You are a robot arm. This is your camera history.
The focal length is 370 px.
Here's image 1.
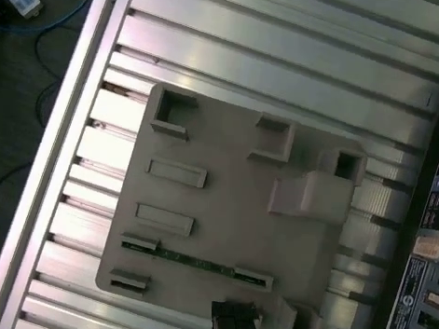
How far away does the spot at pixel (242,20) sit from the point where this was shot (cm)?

38.0 centimetres

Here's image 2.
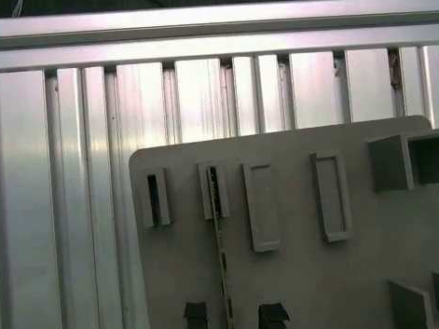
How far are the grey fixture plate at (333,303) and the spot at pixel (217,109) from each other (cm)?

15.1 centimetres

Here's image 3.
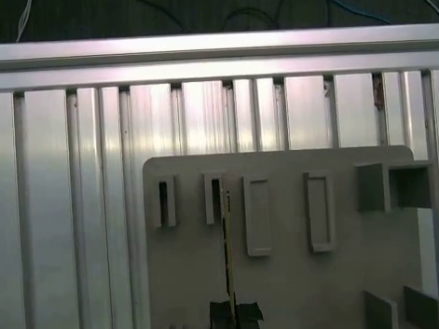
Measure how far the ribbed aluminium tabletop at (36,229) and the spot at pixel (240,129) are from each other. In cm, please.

17.3 centimetres

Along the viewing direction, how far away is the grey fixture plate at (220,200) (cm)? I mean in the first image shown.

35.6 centimetres

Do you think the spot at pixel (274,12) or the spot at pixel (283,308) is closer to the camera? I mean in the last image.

the spot at pixel (283,308)

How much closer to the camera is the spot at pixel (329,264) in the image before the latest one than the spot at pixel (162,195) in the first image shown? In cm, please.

10.9 centimetres

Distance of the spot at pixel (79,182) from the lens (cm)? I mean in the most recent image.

27.8 centimetres

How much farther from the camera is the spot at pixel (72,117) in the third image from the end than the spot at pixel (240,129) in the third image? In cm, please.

8.2 centimetres

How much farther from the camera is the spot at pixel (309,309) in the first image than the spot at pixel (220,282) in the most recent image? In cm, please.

7.1 centimetres

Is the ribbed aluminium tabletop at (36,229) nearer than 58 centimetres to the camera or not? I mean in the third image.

yep

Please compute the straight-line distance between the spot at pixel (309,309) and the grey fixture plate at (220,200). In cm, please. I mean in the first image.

13.1 centimetres

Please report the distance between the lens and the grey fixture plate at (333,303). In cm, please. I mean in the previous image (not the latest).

24.2 centimetres

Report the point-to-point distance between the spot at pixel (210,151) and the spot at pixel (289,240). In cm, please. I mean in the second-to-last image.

7.8 centimetres

